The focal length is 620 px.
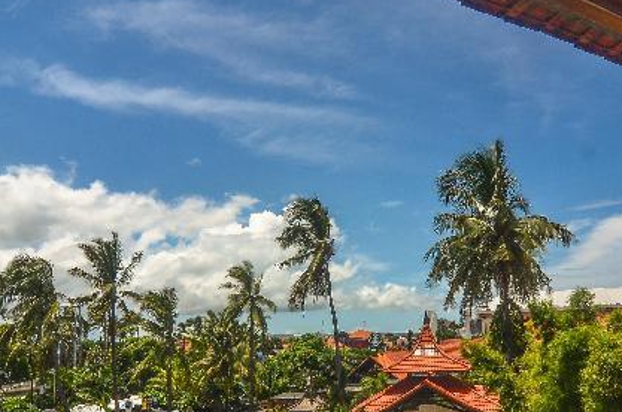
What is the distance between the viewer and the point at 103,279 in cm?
3247

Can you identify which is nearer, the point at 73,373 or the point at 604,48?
the point at 604,48

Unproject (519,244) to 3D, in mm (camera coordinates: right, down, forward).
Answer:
(8447, 1564, 24458)

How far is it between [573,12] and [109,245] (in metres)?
32.3

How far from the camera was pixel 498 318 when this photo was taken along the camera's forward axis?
24.5 meters

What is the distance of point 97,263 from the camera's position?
32.6 metres

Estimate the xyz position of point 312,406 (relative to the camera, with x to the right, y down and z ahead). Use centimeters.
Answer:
(14, 1317, 3969)

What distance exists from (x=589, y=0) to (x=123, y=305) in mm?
31967

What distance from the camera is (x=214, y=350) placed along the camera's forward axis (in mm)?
44222

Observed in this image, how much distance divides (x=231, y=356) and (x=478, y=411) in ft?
68.6

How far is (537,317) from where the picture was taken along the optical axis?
1582 centimetres

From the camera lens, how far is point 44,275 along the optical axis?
40277mm

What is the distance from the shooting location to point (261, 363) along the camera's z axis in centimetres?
6543

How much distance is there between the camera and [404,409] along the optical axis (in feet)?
102

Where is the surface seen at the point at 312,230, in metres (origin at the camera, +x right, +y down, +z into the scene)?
(0.14, 1.37, 32.75)

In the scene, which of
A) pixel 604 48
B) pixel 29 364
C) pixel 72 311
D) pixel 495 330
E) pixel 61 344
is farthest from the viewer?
pixel 29 364

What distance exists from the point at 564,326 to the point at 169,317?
74.9 ft

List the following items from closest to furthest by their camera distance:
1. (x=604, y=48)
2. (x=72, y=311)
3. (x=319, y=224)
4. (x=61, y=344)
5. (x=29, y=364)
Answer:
1. (x=604, y=48)
2. (x=319, y=224)
3. (x=72, y=311)
4. (x=61, y=344)
5. (x=29, y=364)

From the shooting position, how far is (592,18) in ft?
9.02

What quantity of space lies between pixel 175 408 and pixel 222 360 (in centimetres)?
1219

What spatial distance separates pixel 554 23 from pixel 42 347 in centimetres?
4012

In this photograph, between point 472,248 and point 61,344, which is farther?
point 61,344

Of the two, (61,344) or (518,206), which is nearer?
(518,206)
